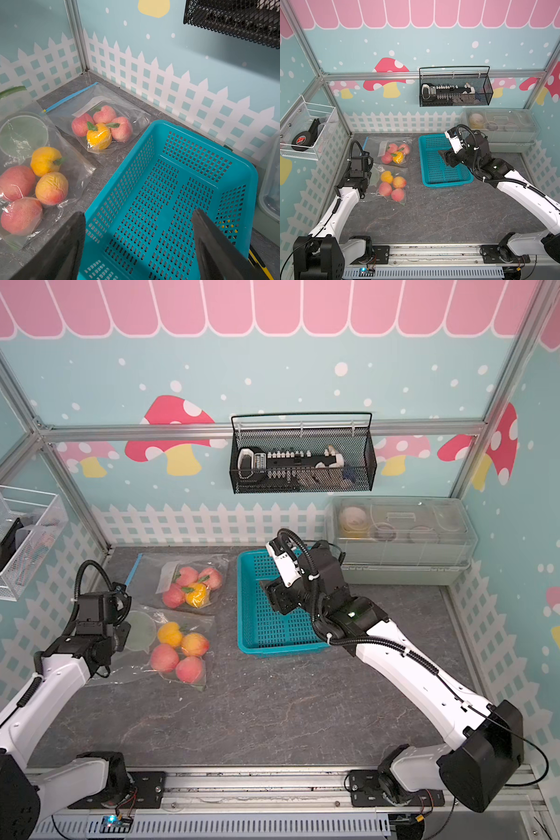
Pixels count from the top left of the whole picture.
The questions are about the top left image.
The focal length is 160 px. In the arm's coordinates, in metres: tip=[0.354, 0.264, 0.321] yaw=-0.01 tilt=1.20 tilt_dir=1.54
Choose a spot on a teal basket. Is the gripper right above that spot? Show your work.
Teal basket: pixel (159, 184)
Spot straight below the gripper: (131, 269)
Offset right in the picture ≈ 0.070 m
Offset up in the picture ≈ 0.172 m
Picture right, in the arm's axes = (cos(yaw), sin(yaw)) = (cos(-0.01), sin(-0.01)) = (1.000, -0.010)
Picture up, in the arm's axes = (-sin(yaw), cos(yaw)) = (0.010, 1.000)
Move = offset right * picture right + offset up * picture up = 0.070 * (1.000, -0.010) + 0.172 * (0.010, 1.000) = (0.072, 0.171) m
Target = tip + move = (0.354, 0.264) + (0.072, 0.171) = (0.426, 0.435) m
Distance to move = sqrt(0.072^2 + 0.171^2) = 0.186 m
Lined up (within 0.02 m)? 0.186 >= 0.02, so no
